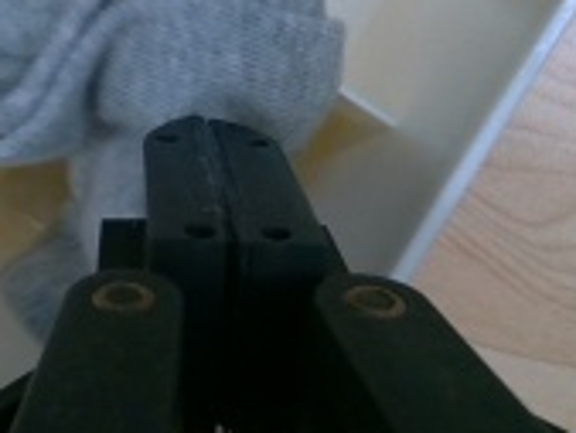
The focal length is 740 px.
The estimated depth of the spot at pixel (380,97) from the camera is 14.3 cm.
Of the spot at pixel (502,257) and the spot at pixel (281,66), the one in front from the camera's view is the spot at pixel (281,66).
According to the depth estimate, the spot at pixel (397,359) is 6.7 cm from the camera.
